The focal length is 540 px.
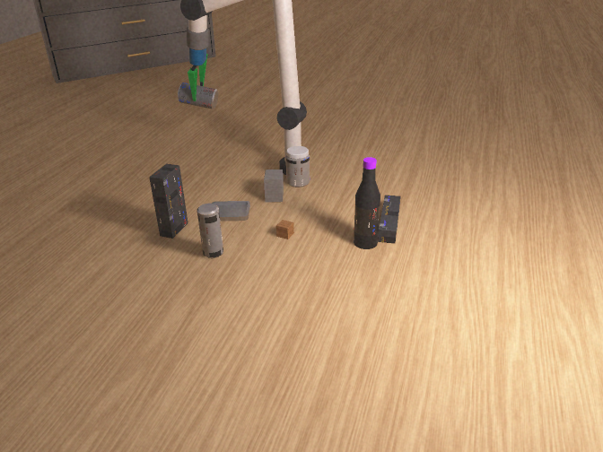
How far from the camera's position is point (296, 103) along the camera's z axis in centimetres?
163.5

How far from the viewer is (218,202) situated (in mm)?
1569

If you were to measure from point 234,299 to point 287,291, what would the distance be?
0.122m

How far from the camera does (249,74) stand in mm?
2749

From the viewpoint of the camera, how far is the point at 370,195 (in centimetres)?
129.6

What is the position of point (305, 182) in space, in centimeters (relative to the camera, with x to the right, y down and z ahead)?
(1.1, -13.3, 166.1)

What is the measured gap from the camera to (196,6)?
151.7cm

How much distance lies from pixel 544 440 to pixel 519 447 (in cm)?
4.3

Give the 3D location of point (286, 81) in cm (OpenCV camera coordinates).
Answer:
(-4.5, -42.8, 159.5)

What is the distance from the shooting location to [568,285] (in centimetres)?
123.6

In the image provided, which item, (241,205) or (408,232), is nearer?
(408,232)

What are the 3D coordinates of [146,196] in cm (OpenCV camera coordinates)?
(-47.7, -9.0, 163.6)

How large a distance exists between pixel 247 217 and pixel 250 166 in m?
0.352

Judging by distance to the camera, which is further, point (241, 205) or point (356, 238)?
point (241, 205)

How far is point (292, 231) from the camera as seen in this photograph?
1.431m

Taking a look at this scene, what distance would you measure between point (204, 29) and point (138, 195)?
0.540 m

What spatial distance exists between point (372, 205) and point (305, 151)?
1.309 feet

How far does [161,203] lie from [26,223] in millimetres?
458

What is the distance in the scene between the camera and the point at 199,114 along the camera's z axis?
7.426ft

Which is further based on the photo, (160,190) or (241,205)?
(241,205)

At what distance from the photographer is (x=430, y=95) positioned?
93.52 inches
